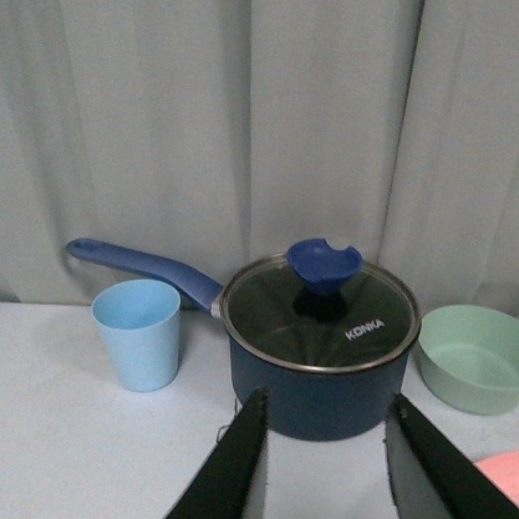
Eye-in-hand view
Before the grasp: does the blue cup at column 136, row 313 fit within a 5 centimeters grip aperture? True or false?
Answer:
false
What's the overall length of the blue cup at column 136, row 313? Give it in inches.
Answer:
roughly 4.1 inches
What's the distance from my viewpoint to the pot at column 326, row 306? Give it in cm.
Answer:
roughly 41.6 centimeters
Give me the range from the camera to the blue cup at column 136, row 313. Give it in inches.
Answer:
roughly 18.6 inches
